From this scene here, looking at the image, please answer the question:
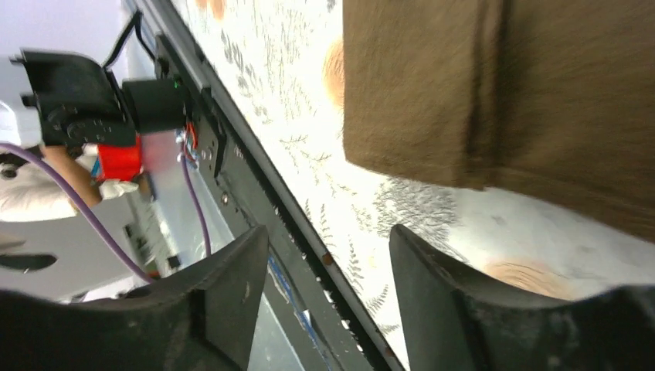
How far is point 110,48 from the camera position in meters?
0.60

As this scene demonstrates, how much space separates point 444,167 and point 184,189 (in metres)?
0.49

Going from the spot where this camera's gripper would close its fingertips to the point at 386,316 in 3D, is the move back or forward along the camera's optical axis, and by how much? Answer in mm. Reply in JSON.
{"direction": "forward", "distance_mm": 72}

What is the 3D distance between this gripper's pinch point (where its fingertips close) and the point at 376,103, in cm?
6.3

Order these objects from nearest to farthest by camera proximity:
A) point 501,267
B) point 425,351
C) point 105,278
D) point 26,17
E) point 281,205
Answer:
point 425,351 → point 501,267 → point 281,205 → point 26,17 → point 105,278

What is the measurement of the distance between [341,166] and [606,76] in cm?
14.3

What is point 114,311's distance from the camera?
0.145 feet

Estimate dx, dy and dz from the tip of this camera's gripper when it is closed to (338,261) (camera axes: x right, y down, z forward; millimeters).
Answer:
(7, 36, 101)

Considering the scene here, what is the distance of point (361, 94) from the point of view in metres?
0.16

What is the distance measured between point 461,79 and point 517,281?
9.0 cm

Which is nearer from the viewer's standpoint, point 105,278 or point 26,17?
point 26,17

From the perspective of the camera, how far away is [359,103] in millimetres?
164

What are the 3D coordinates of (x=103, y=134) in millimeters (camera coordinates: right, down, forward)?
(-229, -56, 334)

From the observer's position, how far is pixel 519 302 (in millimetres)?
63

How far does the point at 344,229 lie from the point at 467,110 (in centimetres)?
12.9

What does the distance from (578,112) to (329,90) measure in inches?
5.36

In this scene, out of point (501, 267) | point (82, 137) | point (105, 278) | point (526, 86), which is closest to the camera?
point (526, 86)

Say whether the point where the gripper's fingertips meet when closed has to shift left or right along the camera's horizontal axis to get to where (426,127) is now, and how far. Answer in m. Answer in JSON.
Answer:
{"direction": "right", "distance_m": 0.042}

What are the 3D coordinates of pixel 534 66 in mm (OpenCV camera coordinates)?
(67, -41, 110)

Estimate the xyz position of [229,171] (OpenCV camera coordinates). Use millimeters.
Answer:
(-110, -20, 365)

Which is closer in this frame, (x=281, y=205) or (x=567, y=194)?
(x=567, y=194)

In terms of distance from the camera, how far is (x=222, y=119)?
0.35 m

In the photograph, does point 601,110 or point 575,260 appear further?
point 575,260

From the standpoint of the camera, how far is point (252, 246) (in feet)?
0.39

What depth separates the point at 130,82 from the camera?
1.181ft

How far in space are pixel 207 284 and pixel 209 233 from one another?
0.43 metres

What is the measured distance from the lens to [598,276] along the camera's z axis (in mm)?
120
